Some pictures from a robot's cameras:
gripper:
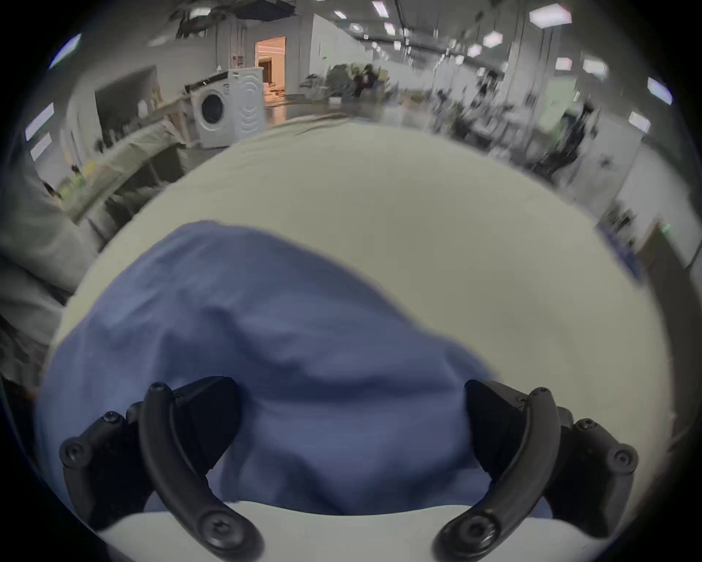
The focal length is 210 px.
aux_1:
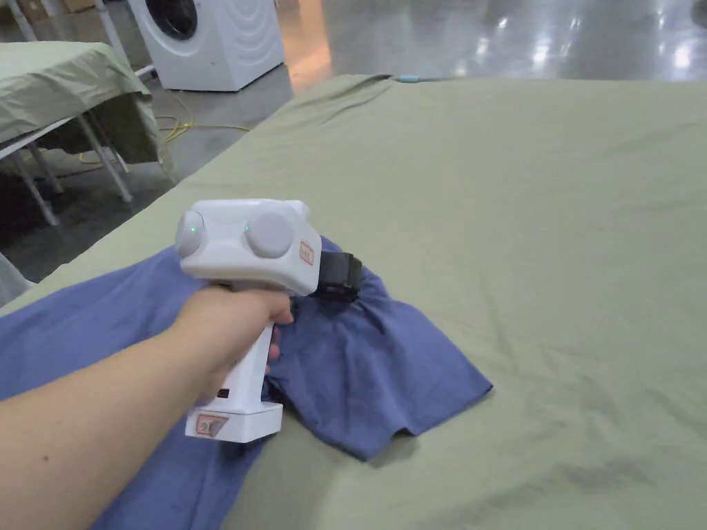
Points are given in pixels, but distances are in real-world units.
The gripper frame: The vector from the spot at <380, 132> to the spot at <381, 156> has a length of 0.207 m.
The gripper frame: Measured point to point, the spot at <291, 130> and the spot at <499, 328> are 0.612 m apart.
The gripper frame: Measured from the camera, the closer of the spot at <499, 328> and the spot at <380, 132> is the spot at <499, 328>.
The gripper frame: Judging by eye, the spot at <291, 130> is 0.449 m from the camera.
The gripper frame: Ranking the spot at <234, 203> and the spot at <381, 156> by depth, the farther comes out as the spot at <381, 156>.
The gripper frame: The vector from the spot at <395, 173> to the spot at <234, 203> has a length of 0.232 m.
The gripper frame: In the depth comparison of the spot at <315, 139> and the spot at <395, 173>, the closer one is the spot at <395, 173>.
